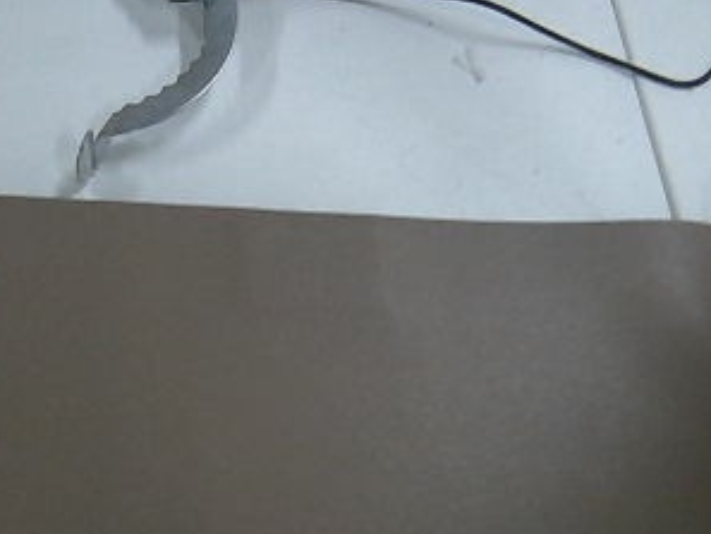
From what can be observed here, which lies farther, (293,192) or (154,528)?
(293,192)

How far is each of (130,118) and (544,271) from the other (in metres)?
0.20

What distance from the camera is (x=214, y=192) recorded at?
0.46m

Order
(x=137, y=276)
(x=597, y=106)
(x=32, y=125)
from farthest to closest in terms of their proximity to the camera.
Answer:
(x=597, y=106) → (x=32, y=125) → (x=137, y=276)

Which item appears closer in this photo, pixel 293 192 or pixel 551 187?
pixel 293 192

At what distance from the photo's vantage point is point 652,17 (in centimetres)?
57.9

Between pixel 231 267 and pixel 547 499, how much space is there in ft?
0.35

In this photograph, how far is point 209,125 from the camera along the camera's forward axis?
47.8cm

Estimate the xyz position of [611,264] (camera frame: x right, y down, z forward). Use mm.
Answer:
(76, 0, 338)

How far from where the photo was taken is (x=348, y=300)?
1.022 feet

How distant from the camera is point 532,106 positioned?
526 millimetres

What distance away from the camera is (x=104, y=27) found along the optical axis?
1.632 ft

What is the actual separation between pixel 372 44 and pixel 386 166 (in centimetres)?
7.2

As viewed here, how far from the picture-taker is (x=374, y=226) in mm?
328

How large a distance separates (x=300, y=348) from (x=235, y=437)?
0.03 m

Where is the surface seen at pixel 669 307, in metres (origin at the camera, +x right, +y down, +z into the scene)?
(0.092, 0.012, 0.333)

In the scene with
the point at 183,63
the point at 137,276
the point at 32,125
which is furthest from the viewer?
the point at 183,63

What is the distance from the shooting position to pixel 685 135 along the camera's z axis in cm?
53.6

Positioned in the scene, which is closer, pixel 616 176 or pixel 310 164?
pixel 310 164

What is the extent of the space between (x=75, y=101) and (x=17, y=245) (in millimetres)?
183

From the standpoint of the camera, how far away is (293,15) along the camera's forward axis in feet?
1.73

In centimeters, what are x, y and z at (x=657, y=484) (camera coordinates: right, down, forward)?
(8.1, 5.8, 29.7)

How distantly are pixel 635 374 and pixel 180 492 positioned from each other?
0.13 metres
